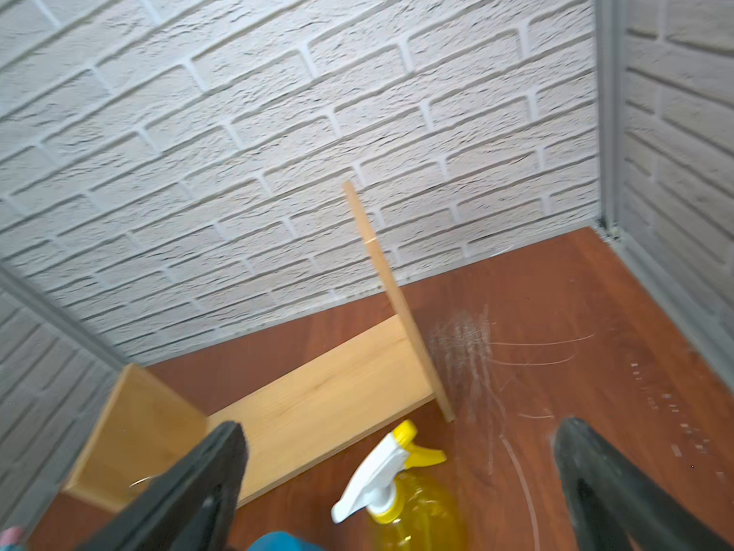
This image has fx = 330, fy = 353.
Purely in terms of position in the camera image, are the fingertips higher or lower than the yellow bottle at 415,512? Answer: higher
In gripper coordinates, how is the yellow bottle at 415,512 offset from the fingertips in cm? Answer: 1.0 cm to the right, 26.4 cm down, 11.7 cm forward
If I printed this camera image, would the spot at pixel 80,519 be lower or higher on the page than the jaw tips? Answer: lower
